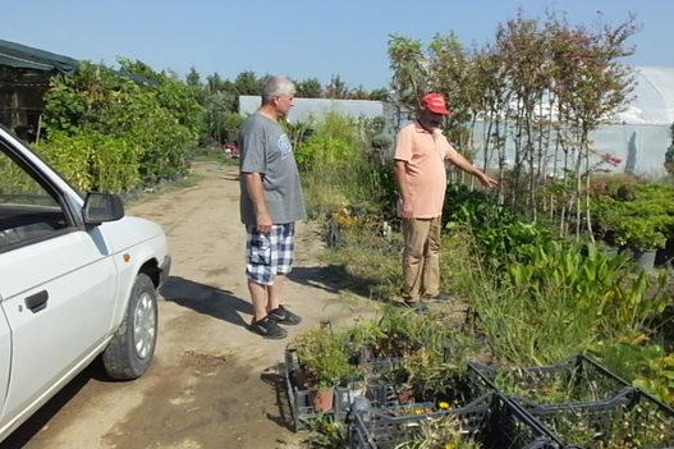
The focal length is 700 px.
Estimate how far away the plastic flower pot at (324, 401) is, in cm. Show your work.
Edges: (323, 388), (323, 412)
Actual size ≈ 13.6 cm
Apparent size = 412 − 388 = 24 px
Distance from the camera = focal length × actual size / apparent size = 700 × 13.6 / 24 = 396.7 cm
